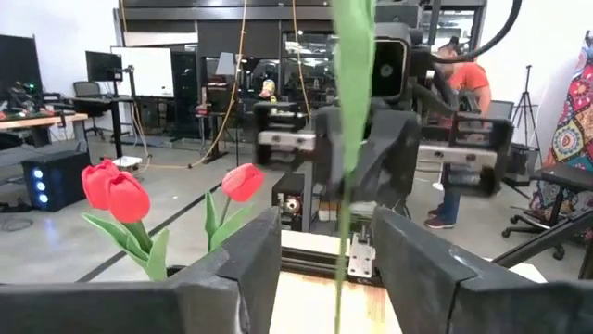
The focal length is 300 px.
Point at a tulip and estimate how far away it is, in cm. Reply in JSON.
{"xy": [97, 174], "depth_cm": 27.3}
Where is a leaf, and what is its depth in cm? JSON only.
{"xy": [155, 269], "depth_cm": 31.6}
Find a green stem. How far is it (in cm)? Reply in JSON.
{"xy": [134, 227], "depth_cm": 28.8}
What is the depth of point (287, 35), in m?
4.887
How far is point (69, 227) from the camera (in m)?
2.563
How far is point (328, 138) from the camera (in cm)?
21.1
